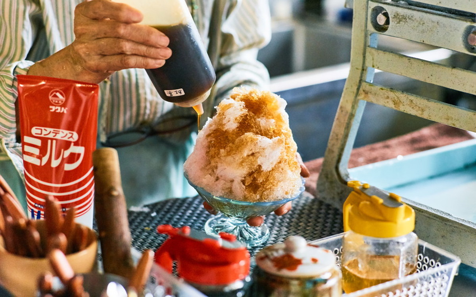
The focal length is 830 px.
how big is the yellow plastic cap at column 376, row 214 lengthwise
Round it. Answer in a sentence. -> The actual length of the yellow plastic cap at column 376, row 214 is close to 7cm.
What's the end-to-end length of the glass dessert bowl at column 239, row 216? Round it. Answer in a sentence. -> The length of the glass dessert bowl at column 239, row 216 is about 13cm.
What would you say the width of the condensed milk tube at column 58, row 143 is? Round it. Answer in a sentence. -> In reality, the condensed milk tube at column 58, row 143 is 8cm wide.
